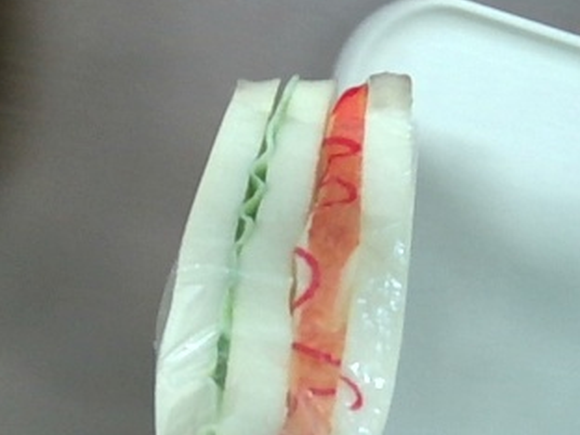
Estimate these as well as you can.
The distance between the lens and the wrapped sandwich seen at (x=285, y=344) is 0.136 meters.
The Euclidean distance from the wrapped sandwich seen at (x=285, y=344) to the surface at (x=47, y=303) measures 0.216 meters.
The camera depth at the surface at (x=512, y=131) is 0.269 meters.
The surface at (x=47, y=303) has a depth from the camera of 0.323 meters.
A string stretched from the surface at (x=514, y=118) to the surface at (x=404, y=383) would measure 0.116 meters.
The surface at (x=411, y=186) and the surface at (x=404, y=383) differ in depth, and the closer of them is the surface at (x=411, y=186).
The camera depth at the surface at (x=514, y=118) is 0.268 meters.
